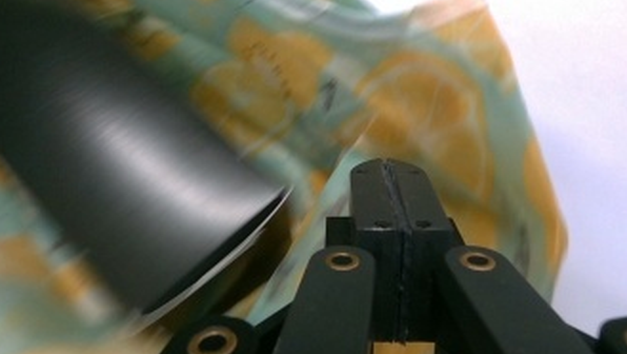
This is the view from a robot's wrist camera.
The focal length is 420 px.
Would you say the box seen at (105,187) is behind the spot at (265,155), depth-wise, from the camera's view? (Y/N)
N
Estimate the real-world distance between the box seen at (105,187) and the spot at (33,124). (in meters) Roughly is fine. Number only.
0.03
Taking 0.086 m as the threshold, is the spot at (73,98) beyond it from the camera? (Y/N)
Y
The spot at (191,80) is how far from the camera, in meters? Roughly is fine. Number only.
0.18
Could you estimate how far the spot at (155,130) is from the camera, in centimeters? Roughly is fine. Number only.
12
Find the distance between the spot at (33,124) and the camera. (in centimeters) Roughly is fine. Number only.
12
